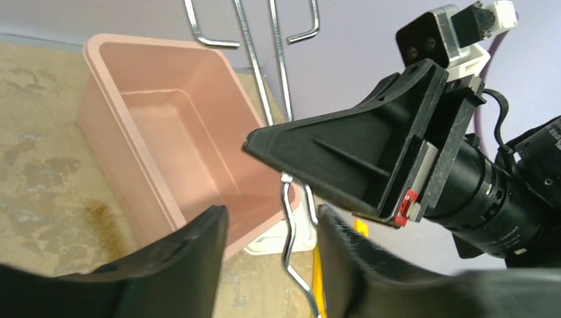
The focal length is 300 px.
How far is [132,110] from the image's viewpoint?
48.6 cm

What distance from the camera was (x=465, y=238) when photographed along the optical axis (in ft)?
0.679

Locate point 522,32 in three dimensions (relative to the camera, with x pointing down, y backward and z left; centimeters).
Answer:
(-21.8, -50.5, -41.8)

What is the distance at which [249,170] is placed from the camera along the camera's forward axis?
50.2 cm

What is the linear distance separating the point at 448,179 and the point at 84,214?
407 millimetres

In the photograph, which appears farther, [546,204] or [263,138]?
[546,204]

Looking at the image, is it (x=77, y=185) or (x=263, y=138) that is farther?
(x=77, y=185)

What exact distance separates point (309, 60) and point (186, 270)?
73.8 centimetres

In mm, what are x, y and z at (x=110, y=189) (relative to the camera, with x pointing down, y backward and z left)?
(42, -416, 234)

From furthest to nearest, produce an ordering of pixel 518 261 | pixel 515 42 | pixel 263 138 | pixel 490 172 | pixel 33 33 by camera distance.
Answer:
pixel 515 42
pixel 33 33
pixel 518 261
pixel 490 172
pixel 263 138

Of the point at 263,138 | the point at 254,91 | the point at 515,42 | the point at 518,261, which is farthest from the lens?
the point at 254,91

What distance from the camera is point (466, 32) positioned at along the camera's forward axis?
19.5 centimetres

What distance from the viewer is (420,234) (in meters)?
0.652

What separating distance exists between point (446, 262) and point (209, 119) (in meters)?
0.566

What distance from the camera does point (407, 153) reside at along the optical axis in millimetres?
166

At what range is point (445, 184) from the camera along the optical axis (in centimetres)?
17.6

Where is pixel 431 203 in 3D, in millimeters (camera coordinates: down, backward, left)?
(24, -159, -81)

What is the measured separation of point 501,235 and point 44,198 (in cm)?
45.8

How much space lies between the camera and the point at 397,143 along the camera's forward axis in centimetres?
17.1

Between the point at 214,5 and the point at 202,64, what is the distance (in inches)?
5.16

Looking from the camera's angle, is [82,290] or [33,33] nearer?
[82,290]

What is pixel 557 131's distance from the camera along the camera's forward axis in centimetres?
17.2

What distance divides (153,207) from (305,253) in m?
0.390
